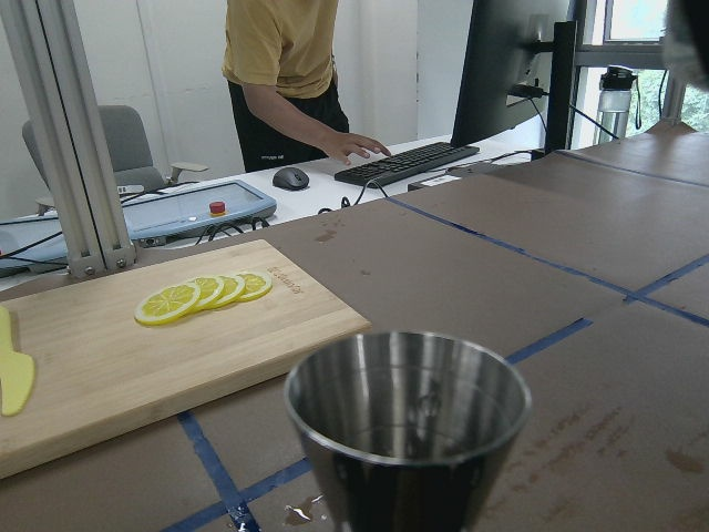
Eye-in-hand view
Q1. Measure how much further back the surface at column 162, row 78 is relative to the surface at column 85, row 366. I need it in mm. A rough figure will do. Reply in plain English.
A1. Around 1930 mm deeper.

Q2. Measure how much further back the surface at column 180, row 67 is relative to the surface at column 37, row 120. I need it in mm. A rough figure will do. Reply in plain English.
A2. Around 1854 mm deeper.

Q3. Measure how much further back the surface at column 86, row 201 is relative to the surface at column 258, row 358. I need it in mm. A rough figure will do. Reply in plain English.
A3. Around 148 mm deeper.

Q4. Estimate the camera's range to the surface at column 653, row 139. I need it in mm. A rough figure will do. Reply in plain English.
A4. The depth is 1081 mm.

